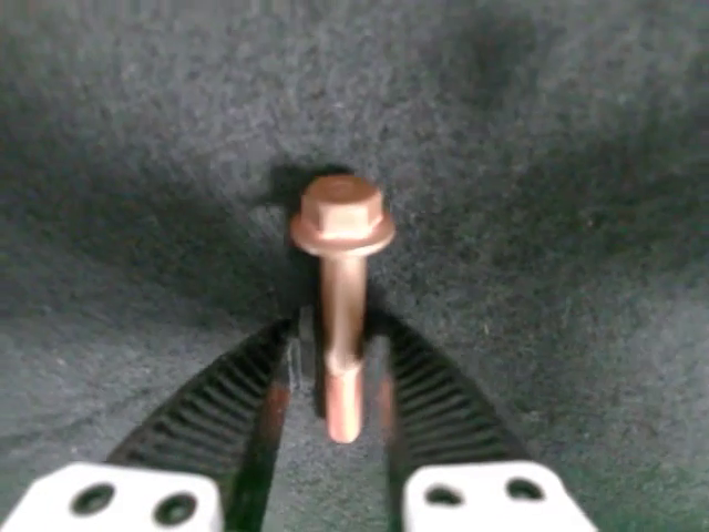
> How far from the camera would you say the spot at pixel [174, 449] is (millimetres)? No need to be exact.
85 mm.
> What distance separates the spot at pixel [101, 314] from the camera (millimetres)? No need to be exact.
115 mm.
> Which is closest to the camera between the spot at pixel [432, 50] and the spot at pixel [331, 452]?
The spot at pixel [432, 50].
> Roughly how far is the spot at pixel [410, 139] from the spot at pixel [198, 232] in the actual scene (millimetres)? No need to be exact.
48 mm.
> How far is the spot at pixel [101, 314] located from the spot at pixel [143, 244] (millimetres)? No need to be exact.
21 mm.
